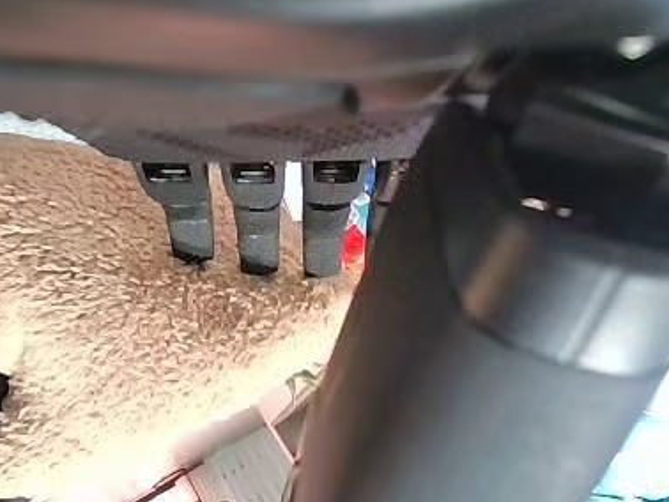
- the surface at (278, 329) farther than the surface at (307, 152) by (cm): 6
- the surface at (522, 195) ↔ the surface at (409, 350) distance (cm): 2
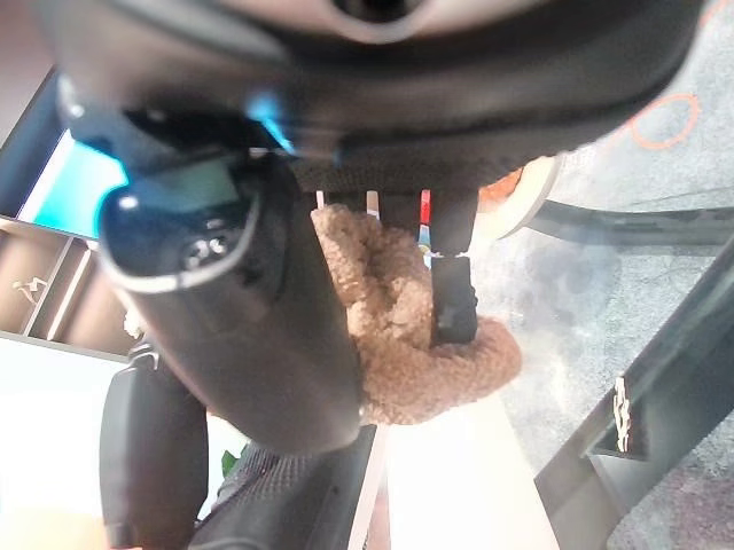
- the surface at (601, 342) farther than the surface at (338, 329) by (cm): 25
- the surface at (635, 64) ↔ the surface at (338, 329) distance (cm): 7
